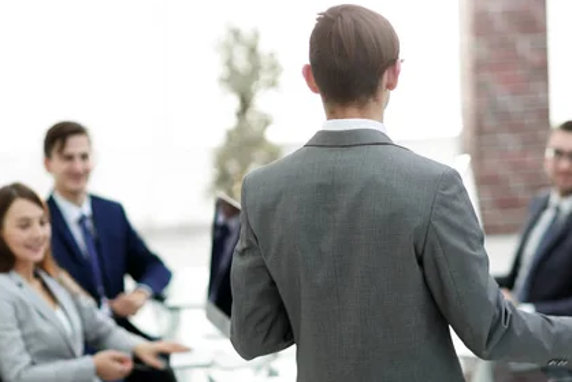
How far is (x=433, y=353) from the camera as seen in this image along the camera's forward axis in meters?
2.26

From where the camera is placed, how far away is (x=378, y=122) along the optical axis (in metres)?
2.26

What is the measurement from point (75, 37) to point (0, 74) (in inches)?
22.3

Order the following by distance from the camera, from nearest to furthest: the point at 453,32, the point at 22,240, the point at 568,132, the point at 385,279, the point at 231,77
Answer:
1. the point at 385,279
2. the point at 22,240
3. the point at 568,132
4. the point at 231,77
5. the point at 453,32

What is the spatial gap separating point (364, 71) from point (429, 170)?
0.65ft

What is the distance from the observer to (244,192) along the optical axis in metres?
2.36

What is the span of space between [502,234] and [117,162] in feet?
8.89

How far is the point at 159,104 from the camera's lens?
30.1 feet

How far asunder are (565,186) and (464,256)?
2383 mm

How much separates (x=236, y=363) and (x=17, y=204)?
2.59 feet

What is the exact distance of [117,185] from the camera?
9203 millimetres

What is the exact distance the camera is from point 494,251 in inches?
338

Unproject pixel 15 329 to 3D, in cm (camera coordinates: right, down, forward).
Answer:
(-74, 38, 363)

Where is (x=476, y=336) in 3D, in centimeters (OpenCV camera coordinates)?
(32, 25, 222)

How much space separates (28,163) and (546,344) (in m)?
7.16

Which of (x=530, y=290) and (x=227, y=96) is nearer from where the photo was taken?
(x=530, y=290)

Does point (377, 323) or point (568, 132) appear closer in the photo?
point (377, 323)

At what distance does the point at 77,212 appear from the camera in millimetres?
4650

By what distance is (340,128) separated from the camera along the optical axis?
7.41ft

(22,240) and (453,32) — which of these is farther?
(453,32)

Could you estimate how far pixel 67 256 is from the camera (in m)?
4.55

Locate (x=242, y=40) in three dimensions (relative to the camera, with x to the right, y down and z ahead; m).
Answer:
(-0.20, -0.71, 6.22)

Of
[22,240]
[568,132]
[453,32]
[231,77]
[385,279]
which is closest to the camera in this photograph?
[385,279]
